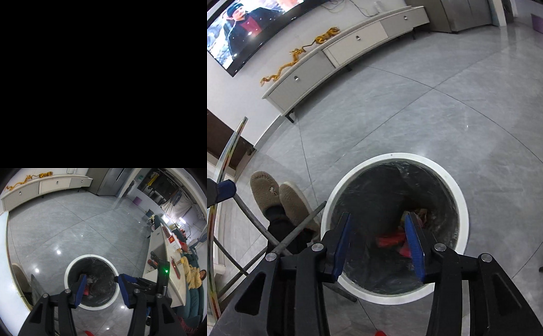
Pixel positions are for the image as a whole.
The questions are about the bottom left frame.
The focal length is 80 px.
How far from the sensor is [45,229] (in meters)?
0.595

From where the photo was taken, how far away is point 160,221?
141.2 centimetres

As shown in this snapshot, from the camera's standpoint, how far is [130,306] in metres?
0.065

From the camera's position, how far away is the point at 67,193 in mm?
1080

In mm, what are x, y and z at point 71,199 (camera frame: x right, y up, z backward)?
(-506, 924, -1012)

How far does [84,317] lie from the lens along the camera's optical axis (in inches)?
16.10

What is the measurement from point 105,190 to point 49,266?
6.347 feet

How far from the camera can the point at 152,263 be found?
2.292ft

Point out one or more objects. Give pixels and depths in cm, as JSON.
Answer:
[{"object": "trash bin", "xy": [70, 269], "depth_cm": 29.5}, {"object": "red wrapper", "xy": [86, 290], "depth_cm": 45.7}, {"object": "grey tiled floor", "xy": [90, 219], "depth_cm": 90.4}]

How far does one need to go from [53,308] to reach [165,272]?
203 millimetres

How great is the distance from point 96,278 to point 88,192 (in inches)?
72.32

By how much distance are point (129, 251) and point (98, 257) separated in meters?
0.629

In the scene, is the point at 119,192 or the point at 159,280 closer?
the point at 159,280

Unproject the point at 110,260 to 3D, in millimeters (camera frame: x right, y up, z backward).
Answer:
(79, -53, -724)

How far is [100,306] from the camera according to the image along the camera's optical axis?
0.266 metres

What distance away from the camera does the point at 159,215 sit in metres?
2.587

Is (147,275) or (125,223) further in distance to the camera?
(125,223)

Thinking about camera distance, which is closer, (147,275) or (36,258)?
(36,258)
